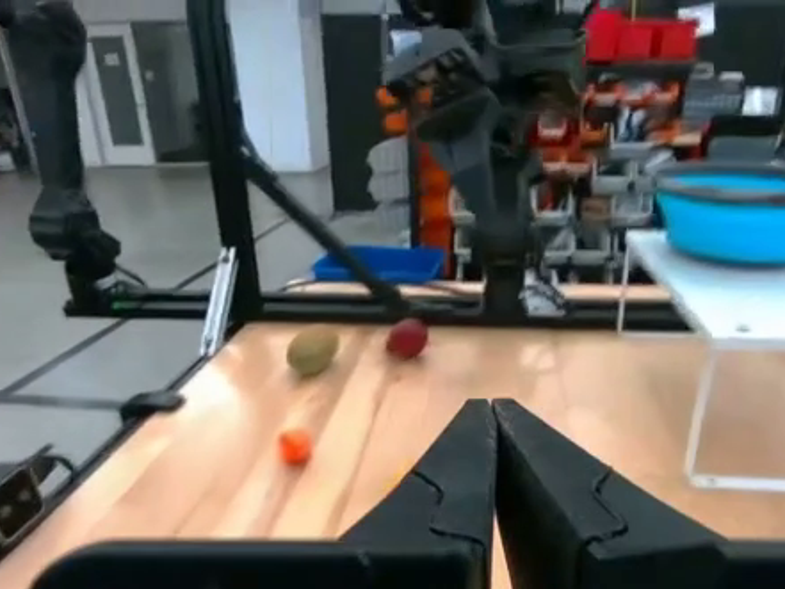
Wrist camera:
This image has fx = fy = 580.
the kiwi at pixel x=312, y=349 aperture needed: 2.1 in
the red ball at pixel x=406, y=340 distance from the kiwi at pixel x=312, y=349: 4.3 in
